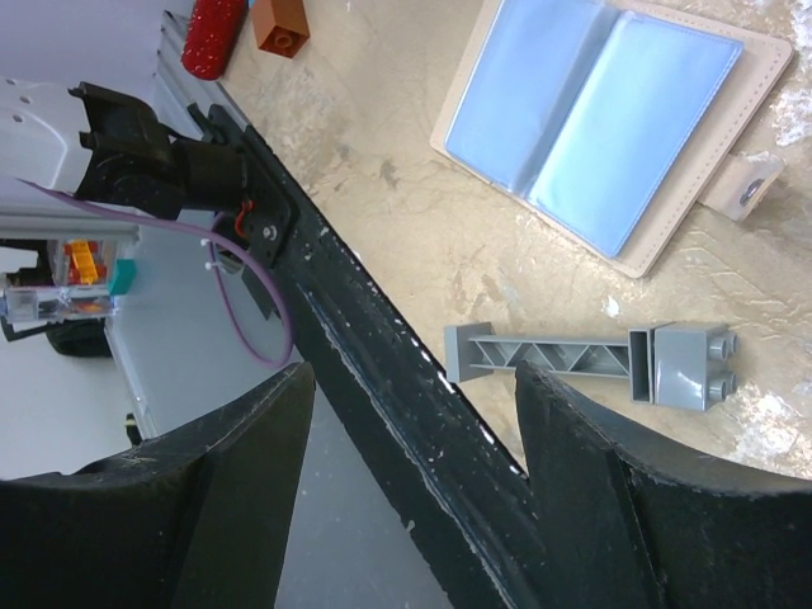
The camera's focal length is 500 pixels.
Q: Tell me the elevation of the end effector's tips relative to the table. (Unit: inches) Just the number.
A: 5.3
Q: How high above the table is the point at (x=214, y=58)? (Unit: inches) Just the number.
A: 0.7
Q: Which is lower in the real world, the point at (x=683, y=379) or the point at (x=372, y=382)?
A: point at (x=372, y=382)
